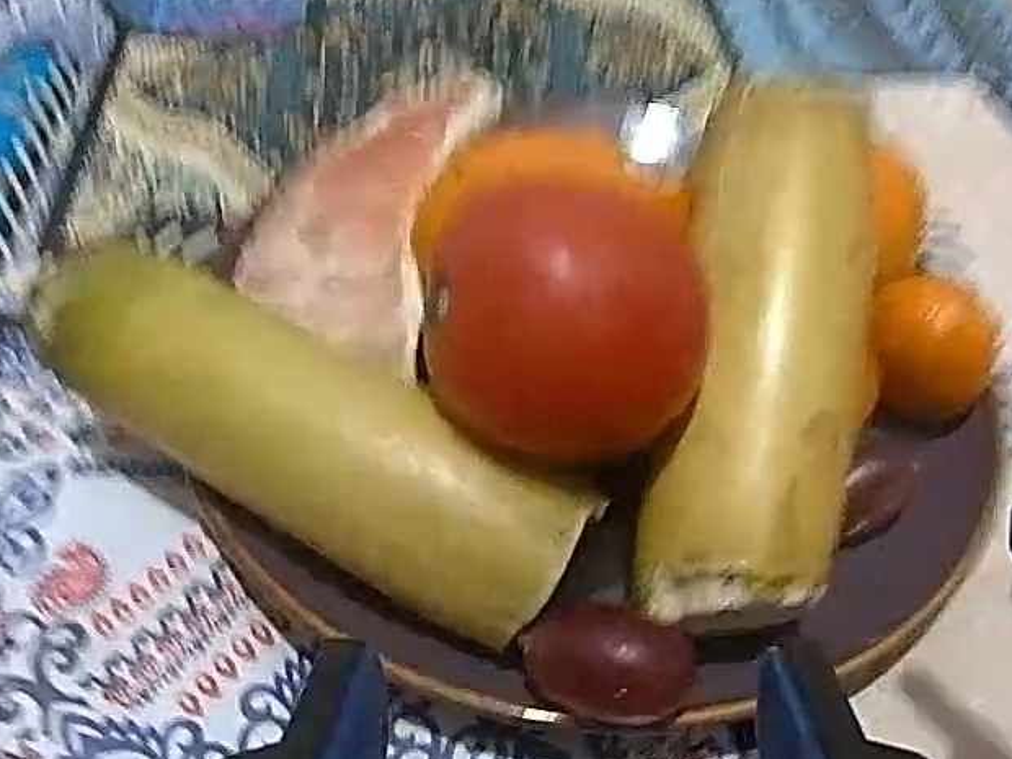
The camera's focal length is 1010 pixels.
How wide does the red tomato measure, in inches? Leave out the unit.
1.8
Which has the larger distance to the camera, the red tomato or the dark plate?
dark plate
